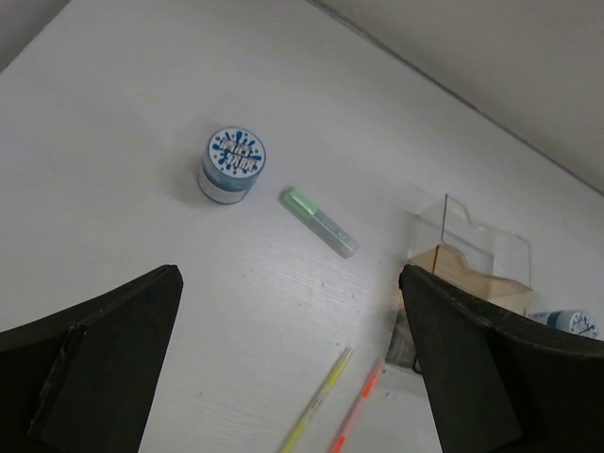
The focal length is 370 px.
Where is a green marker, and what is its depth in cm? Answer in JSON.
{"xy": [294, 198], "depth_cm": 45.9}
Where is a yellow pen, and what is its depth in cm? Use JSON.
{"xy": [343, 360], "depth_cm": 43.8}
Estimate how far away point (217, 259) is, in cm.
41.7
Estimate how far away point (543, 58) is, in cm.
57.5
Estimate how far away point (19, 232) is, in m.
0.353
